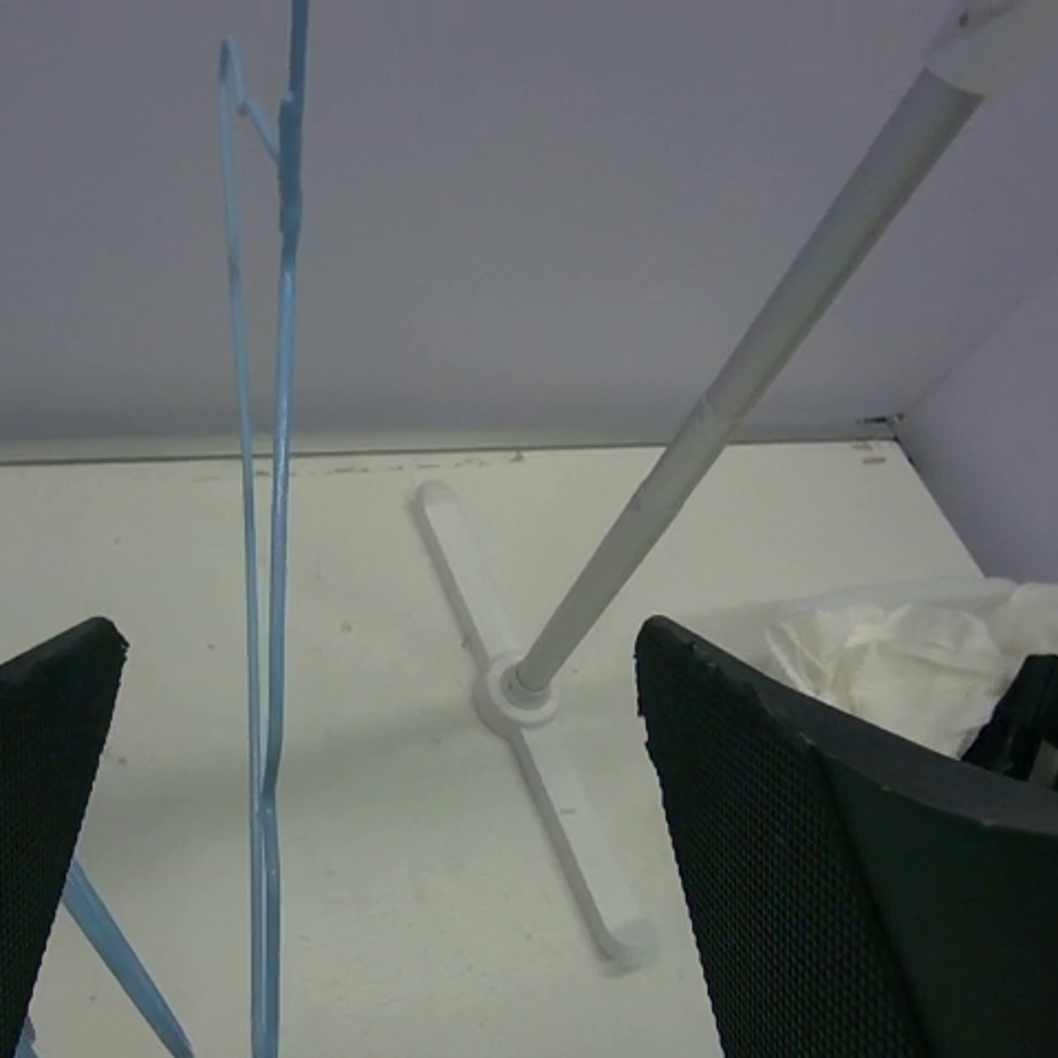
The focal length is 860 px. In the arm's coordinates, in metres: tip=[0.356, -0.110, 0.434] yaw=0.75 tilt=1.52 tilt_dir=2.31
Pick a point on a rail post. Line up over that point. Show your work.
Rail post: pixel (754, 353)
Spot straight below the gripper: (227, 1047)
Error right in the picture ≈ 0.161 m
Error up in the picture ≈ 0.196 m
Picture right, in the arm's axes = (cos(yaw), sin(yaw)) = (cos(0.75), sin(0.75)) = (0.732, 0.682)
Picture up, in the arm's axes = (-sin(yaw), cos(yaw)) = (-0.682, 0.732)
Move = error right × picture right + error up × picture up = 0.161 × (0.732, 0.682) + 0.196 × (-0.682, 0.732) = (-0.016, 0.253) m
New position = tip + move = (0.356, -0.110) + (-0.016, 0.253) = (0.340, 0.143) m
Distance to move = √((-0.016)² + 0.253²) = 0.254 m
Lined up to begin with (within 0.02 m)? 0.254 ≥ 0.02, so no
